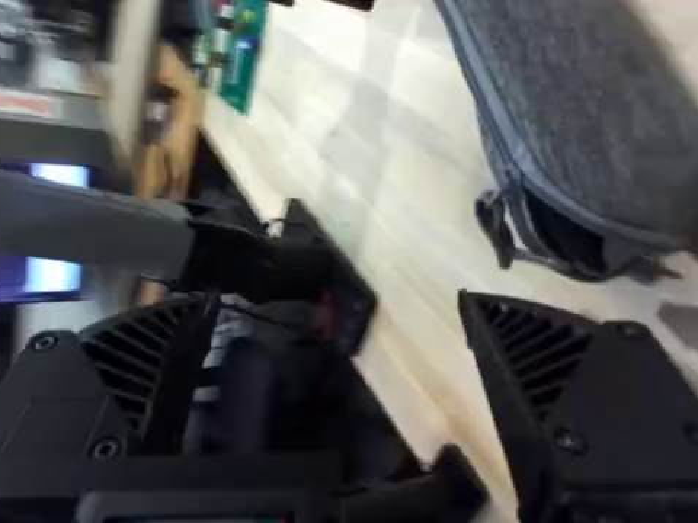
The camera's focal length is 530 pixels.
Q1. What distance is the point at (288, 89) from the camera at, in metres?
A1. 0.632 metres

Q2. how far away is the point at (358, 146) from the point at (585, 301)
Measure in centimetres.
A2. 26.8 centimetres

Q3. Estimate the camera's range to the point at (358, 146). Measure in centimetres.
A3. 49.7 centimetres

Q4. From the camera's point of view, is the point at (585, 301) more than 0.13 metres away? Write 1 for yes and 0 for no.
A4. 1

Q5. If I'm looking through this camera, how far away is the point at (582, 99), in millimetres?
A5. 224 millimetres

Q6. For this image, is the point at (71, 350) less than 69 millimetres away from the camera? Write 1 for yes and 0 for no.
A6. 0

